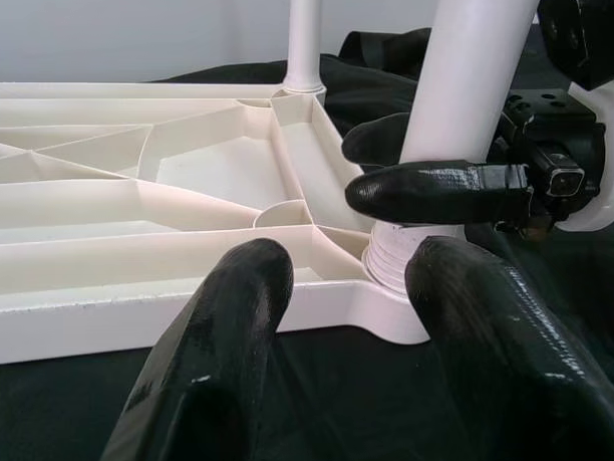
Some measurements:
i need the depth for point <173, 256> 21.3 centimetres.
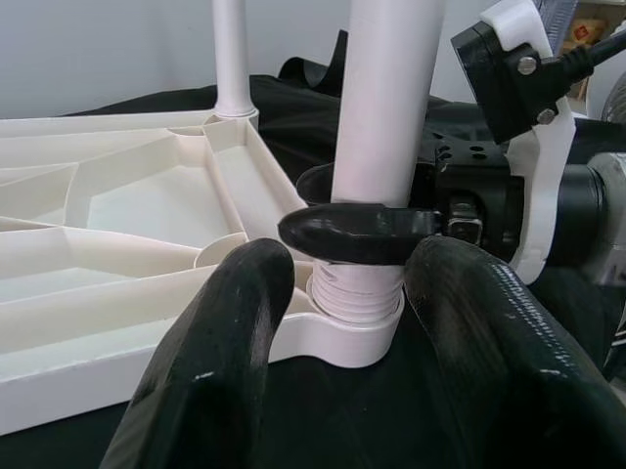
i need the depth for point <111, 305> 18.3 centimetres.
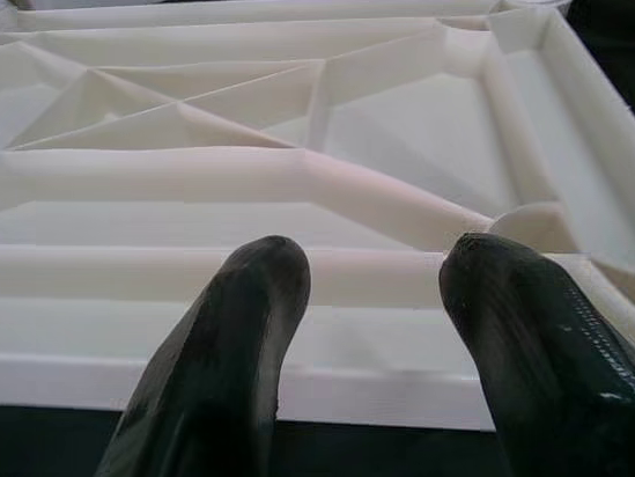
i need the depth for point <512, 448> 6.8 centimetres.
